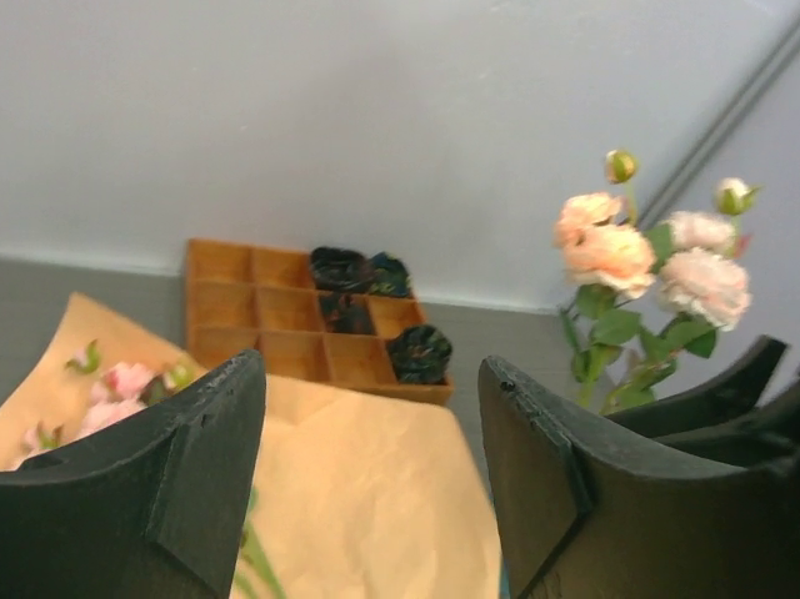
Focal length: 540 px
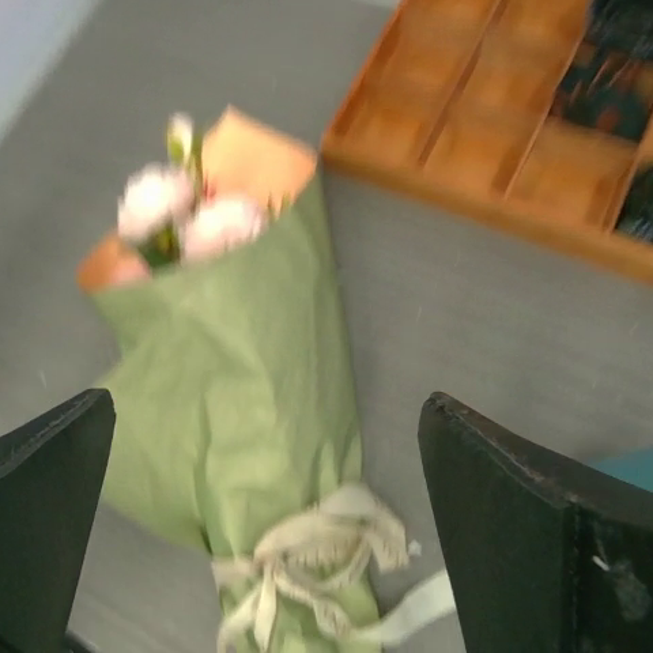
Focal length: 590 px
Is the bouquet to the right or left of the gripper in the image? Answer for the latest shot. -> Left.
